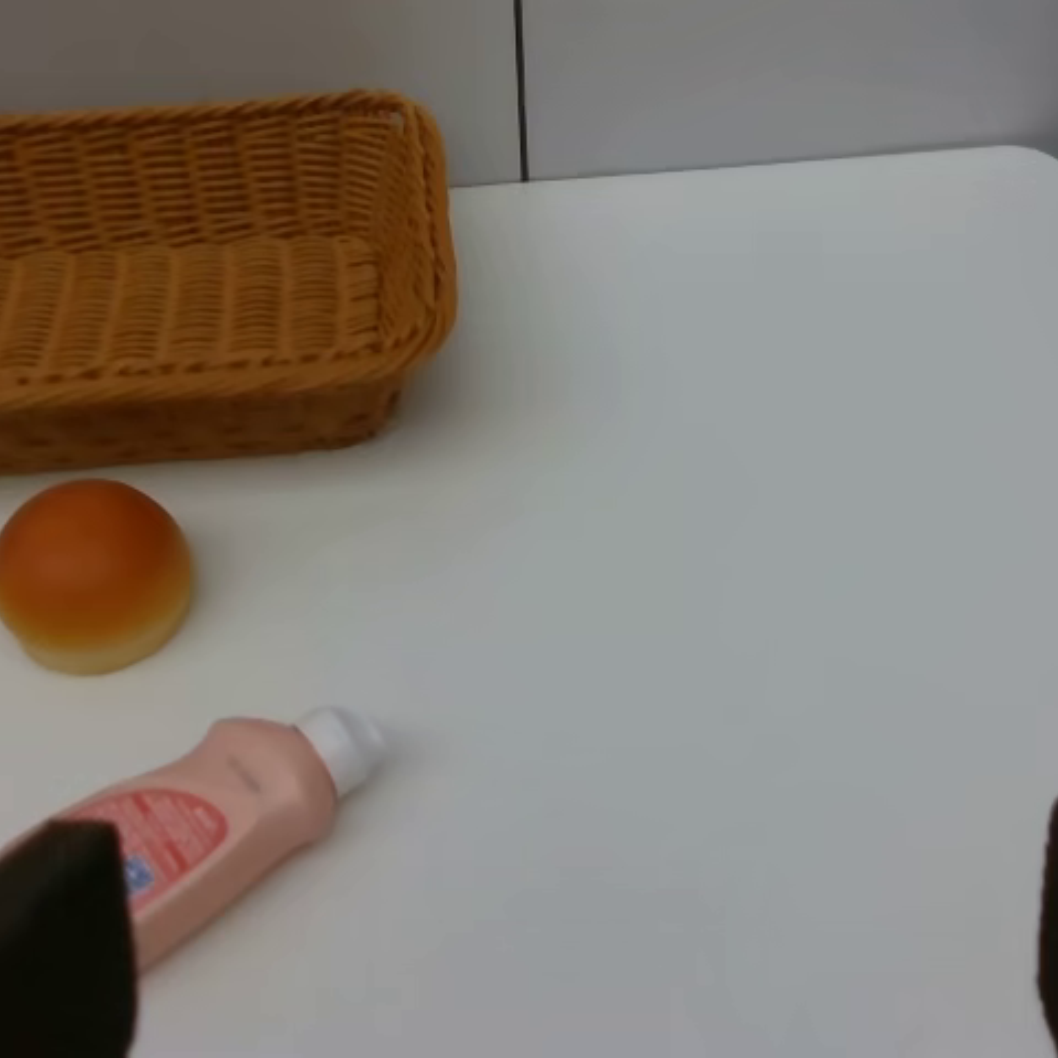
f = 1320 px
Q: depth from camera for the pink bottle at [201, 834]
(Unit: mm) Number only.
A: 390
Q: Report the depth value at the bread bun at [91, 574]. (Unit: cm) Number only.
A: 45.1
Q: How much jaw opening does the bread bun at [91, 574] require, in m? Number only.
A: 0.065
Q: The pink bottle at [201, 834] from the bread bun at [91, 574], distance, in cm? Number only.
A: 11.0
